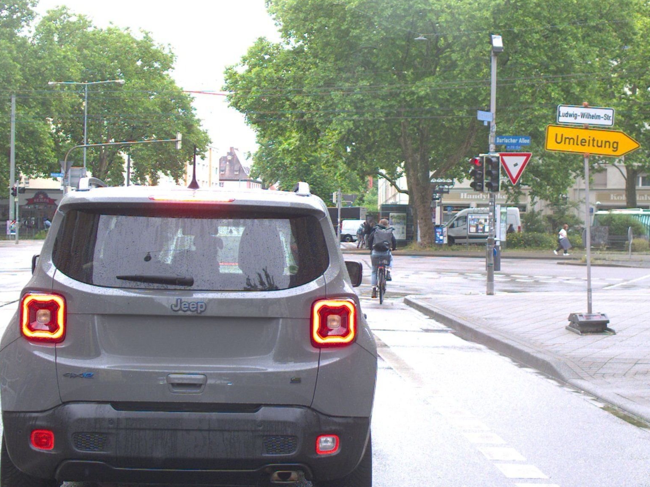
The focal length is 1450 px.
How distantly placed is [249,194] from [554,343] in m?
11.0

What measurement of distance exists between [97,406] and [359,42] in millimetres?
69867

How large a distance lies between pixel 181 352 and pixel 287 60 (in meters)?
73.9

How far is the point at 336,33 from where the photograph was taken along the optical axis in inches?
2947

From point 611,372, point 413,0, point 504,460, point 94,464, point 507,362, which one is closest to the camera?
point 94,464

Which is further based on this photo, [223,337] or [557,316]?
[557,316]

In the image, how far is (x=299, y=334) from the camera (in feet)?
21.3

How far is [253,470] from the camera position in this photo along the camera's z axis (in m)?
6.42

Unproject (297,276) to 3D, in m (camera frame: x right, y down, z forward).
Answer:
(-0.12, 0.15, 6.49)

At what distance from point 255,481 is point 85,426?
2.59ft

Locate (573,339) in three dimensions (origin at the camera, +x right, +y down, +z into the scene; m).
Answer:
(3.12, 1.19, 18.36)

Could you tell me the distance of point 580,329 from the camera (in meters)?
19.6

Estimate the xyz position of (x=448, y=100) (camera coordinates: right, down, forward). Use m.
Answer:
(6.23, -7.16, 73.51)

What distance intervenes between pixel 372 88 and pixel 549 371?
58189 mm

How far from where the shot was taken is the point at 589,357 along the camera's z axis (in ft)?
51.9

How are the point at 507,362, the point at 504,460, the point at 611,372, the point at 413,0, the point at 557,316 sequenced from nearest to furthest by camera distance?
1. the point at 504,460
2. the point at 611,372
3. the point at 507,362
4. the point at 557,316
5. the point at 413,0

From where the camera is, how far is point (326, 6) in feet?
245

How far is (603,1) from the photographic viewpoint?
7448 cm

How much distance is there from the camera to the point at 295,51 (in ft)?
257

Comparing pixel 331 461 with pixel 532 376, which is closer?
pixel 331 461

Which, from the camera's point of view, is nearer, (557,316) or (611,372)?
(611,372)

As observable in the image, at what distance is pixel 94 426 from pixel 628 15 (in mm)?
73106

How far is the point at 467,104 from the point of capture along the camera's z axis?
73.6m
